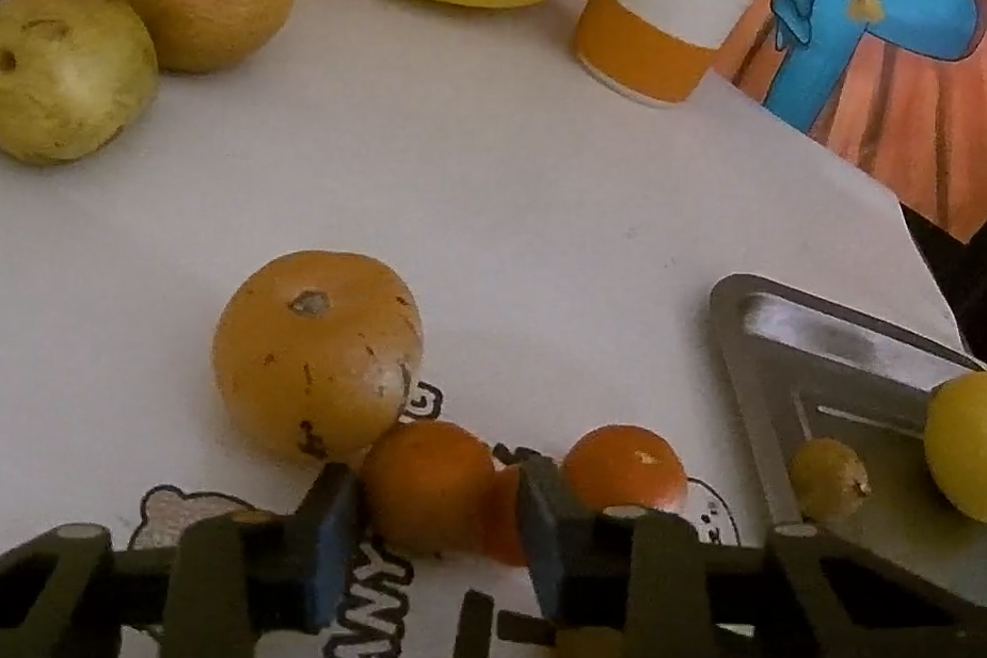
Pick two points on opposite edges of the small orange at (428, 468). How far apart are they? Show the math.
Physical size ≈ 2.9 cm
Endpoints: (428, 420), (428, 554)
Size in pixels = 554 - 420 = 134 px
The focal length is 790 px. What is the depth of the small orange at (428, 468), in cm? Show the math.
Depth = focal length · physical size / size in pixels = 790 · 2.9 / 134 = 17.1 cm
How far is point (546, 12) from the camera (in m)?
0.468
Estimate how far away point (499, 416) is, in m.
0.211
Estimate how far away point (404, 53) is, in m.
0.347
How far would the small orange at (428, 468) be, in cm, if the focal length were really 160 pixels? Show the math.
Depth = focal length · physical size / size in pixels = 160 · 2.9 / 134 = 3.5 cm
